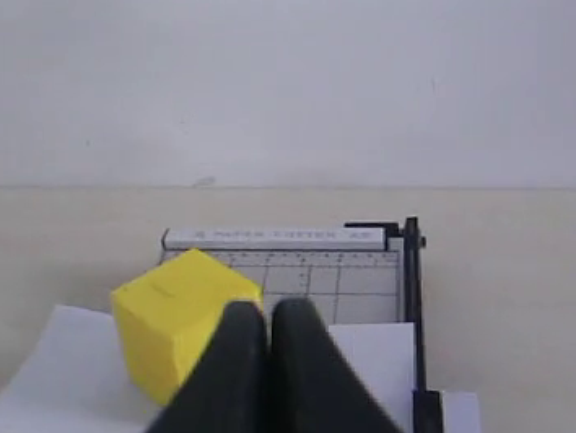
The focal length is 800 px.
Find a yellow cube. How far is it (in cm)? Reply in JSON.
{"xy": [166, 310], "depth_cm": 44.0}
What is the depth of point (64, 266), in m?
0.666
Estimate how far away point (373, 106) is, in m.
0.687
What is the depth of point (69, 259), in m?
0.675
